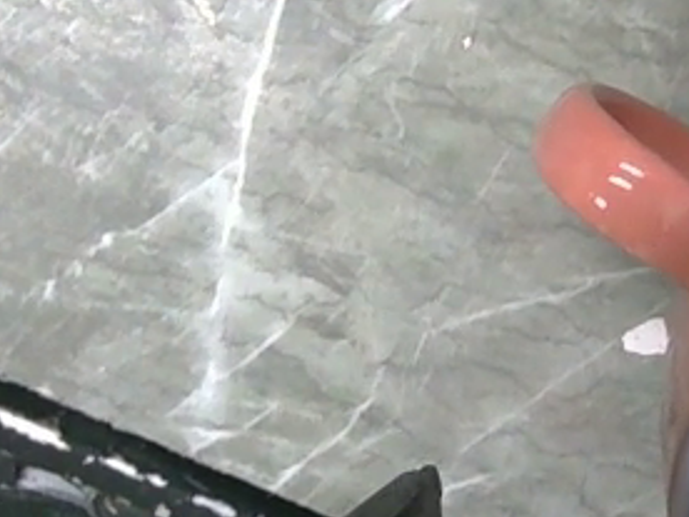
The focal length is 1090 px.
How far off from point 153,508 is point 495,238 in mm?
99

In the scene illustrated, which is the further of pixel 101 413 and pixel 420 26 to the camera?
pixel 101 413

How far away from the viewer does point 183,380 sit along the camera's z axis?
23.8cm

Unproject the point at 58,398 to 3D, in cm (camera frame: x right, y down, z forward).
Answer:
(-5.7, 3.0, 24.4)

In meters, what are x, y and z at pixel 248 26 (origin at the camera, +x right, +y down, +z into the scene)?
(-0.016, -0.041, 0.207)

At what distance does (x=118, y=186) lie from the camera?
0.733ft

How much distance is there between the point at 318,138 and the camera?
0.697 ft

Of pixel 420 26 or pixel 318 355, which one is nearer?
pixel 420 26

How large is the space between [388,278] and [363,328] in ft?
0.041

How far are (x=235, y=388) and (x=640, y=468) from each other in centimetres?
8.7

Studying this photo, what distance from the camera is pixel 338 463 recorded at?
0.240m

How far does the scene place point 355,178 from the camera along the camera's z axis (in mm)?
214

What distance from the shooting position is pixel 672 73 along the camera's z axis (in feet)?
0.640

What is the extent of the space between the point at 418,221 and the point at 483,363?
0.033 meters

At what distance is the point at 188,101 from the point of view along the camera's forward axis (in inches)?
8.44

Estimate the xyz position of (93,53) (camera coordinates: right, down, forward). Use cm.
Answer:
(-4.3, -3.6, 21.4)

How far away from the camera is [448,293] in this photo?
220 millimetres

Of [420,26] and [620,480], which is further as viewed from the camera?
[620,480]

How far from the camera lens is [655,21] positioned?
19.2cm

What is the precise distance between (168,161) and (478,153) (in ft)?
0.190

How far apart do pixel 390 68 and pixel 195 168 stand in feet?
0.139
